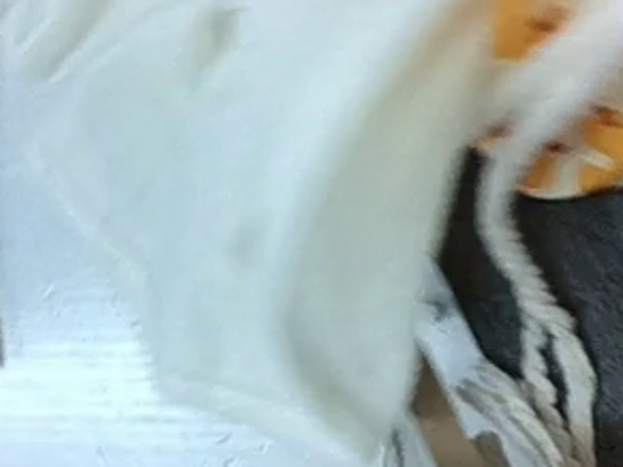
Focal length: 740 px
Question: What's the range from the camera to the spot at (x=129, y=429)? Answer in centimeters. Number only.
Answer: 24.9

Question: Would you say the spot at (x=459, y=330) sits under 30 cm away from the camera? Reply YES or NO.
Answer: YES

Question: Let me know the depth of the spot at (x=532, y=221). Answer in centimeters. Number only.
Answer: 17.8

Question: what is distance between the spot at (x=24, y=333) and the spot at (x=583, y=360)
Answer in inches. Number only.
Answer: 7.6

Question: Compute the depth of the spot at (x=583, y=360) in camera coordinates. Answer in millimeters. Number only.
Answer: 169

